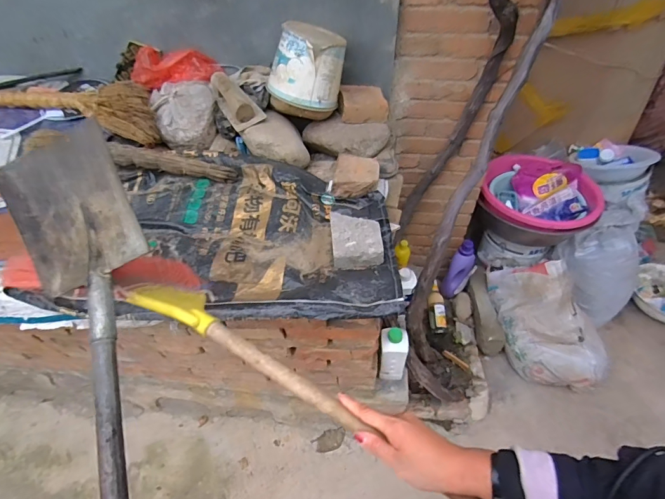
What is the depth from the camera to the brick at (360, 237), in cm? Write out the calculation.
Edges: (355, 217), (355, 270)
Physical span parallel to the image plane ≈ 12.0 cm
Span in pixels = 270 − 217 = 53 px
Focal length ≈ 390 px
Distance = focal length × physical span ÷ span in pixels = 390 × 12.0 ÷ 53 = 88.3 cm
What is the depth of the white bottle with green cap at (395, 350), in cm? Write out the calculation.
Edges: (395, 326), (393, 380)
Physical span parallel to the image plane ≈ 16.4 cm
Span in pixels = √((395 − 393)² + (380 − 326)²) = 54 px
Distance = focal length × physical span ÷ span in pixels = 390 × 16.4 ÷ 54 = 118.4 cm
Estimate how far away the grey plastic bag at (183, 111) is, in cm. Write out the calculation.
Edges: (183, 81), (183, 149)
Physical span parallel to the image plane ≈ 19.1 cm
Span in pixels = 149 − 81 = 68 px
Distance = focal length × physical span ÷ span in pixels = 390 × 19.1 ÷ 68 = 109.5 cm
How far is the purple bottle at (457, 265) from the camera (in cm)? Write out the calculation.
Edges: (473, 242), (445, 298)
Physical span parallel to the image plane ≈ 26.4 cm
Span in pixels = √((473 − 445)² + (298 − 242)²) = 63 px
Distance = focal length × physical span ÷ span in pixels = 390 × 26.4 ÷ 63 = 163.4 cm
